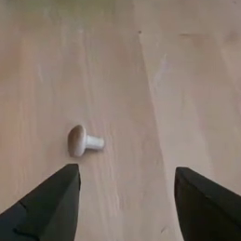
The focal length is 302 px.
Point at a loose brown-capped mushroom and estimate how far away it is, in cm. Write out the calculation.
Pixel: (81, 140)
Edge pixels: (68, 140), (104, 140)
Size in the image = 104 - 68 = 36 px
Real size: about 3.6 cm
Distance = focal length * real size / size in the image = 302 * 3.6 / 36 = 30.2 cm
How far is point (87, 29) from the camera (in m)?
0.366
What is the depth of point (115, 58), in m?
0.349
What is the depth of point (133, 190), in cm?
28.5
